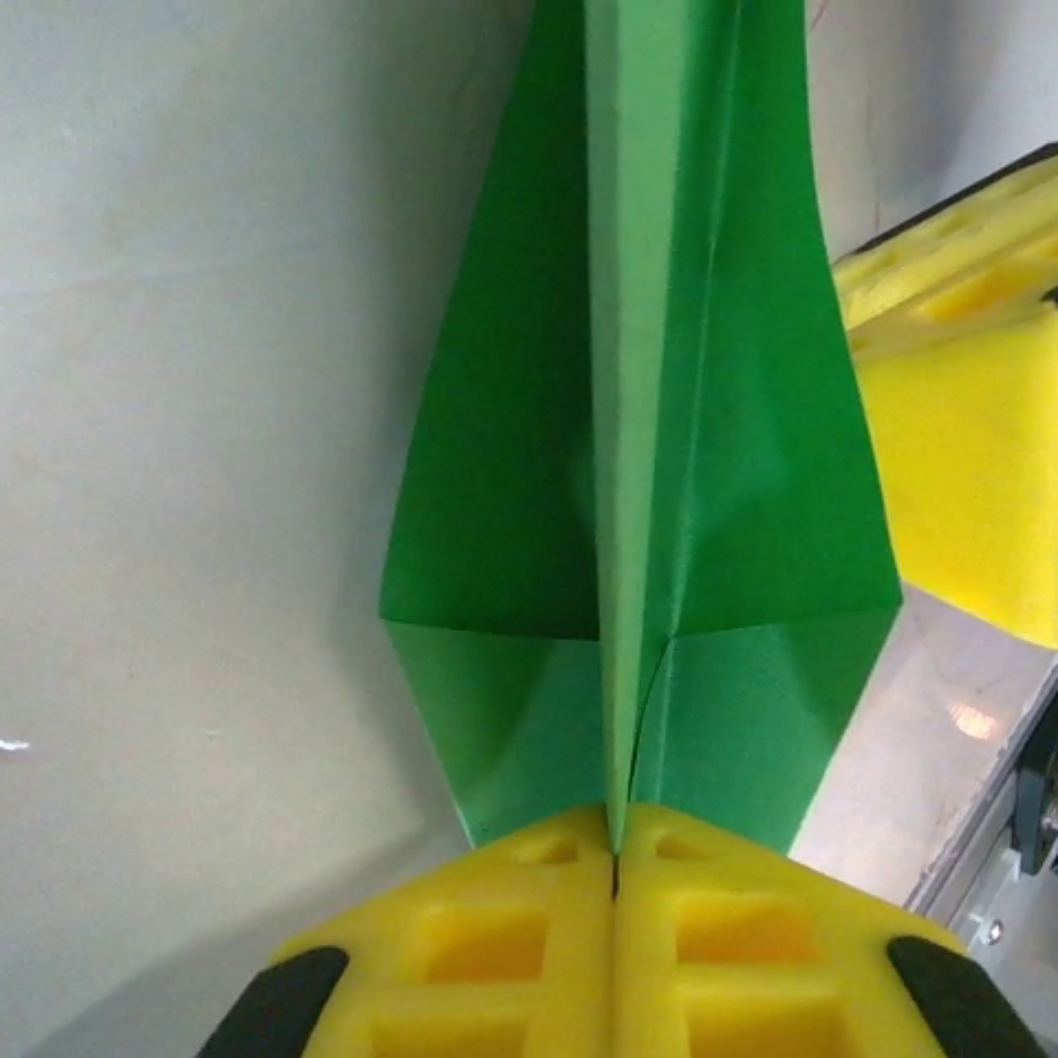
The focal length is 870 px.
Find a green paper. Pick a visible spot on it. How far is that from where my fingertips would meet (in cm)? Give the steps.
Where the fingertips would meet: at (617, 850), depth ≈ 9.4 cm
Green paper: at (713, 660), depth ≈ 10.0 cm
Forward = object depth − fingertip depth = 10.0 − 9.4 = 0.6 cm
Right of the fingertips ≈ 1.1 cm
Down from the fingertips ≈ -2.0 cm
Total distance = √(forward² + right² + down²) = √(0.6² + 1.1² + (-2.0)²) = 2.4 cm
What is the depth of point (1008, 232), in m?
0.108
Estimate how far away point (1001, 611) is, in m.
0.087
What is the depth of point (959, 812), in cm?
26.5
